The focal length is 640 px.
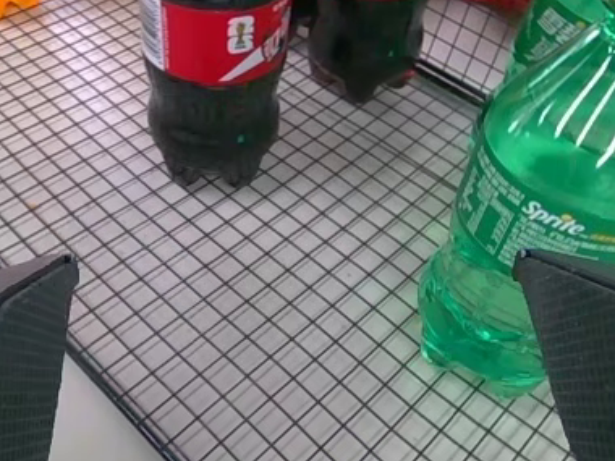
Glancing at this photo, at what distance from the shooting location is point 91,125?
1.051 feet

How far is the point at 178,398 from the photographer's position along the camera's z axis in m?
0.23

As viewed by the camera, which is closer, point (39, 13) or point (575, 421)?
point (575, 421)

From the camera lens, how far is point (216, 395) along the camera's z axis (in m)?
0.23

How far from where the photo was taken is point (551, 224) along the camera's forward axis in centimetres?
18.3

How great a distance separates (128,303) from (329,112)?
15.7 cm

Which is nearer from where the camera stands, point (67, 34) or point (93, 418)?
point (93, 418)

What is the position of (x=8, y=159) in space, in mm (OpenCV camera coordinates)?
(-143, -34, 296)

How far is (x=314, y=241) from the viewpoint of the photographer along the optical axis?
0.946 feet

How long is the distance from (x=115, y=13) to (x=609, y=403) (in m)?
0.38

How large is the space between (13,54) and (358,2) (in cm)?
19.6

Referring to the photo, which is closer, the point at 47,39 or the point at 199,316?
the point at 199,316

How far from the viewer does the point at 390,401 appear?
242mm

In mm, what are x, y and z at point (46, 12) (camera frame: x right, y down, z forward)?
(-162, -136, 384)

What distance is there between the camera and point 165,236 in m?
0.28

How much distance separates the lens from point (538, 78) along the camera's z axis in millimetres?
179

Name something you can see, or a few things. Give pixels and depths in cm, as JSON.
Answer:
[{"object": "green bottle", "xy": [602, 173], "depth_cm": 17.2}]

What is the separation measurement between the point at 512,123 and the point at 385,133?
0.16 meters
